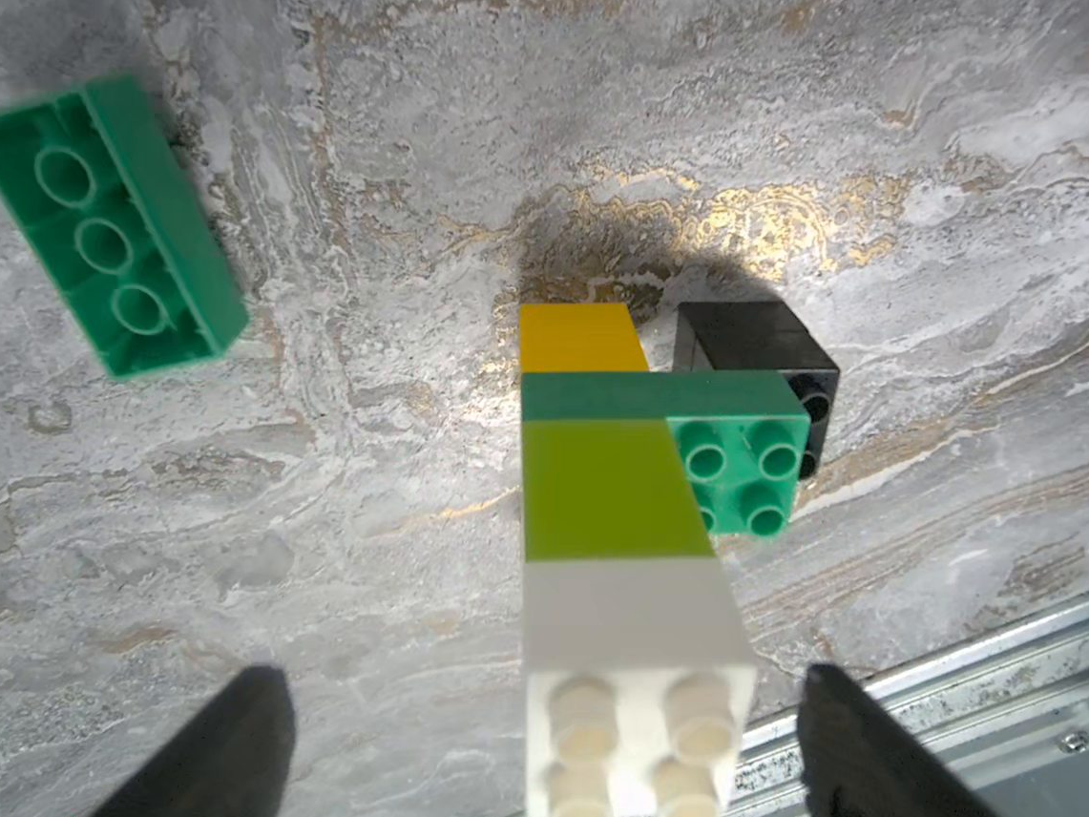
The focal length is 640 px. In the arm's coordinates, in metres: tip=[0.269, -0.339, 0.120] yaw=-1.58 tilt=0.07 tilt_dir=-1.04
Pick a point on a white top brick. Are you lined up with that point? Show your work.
White top brick: pixel (635, 743)
Going straight down, the gripper lands at: (547, 707)
Error right in the picture: about 0.012 m
Error up in the picture: about 0.001 m
Picture right, in the arm's axes = (cos(yaw), sin(yaw)) = (cos(-1.58), sin(-1.58)) = (-0.009, -1.000)
Picture up, in the arm's axes = (-sin(yaw), cos(yaw)) = (1.000, -0.009)
Move = error right * picture right + error up * picture up = 0.012 * (-0.009, -1.000) + 0.001 * (1.000, -0.009) = (0.001, -0.012) m
Goal = tip + move = (0.269, -0.339) + (0.001, -0.012) = (0.270, -0.351) m
Distance to move = sqrt(0.001^2 + (-0.012)^2) = 0.012 m
Lined up (within 0.02 m)? 0.012 < 0.02, so yes
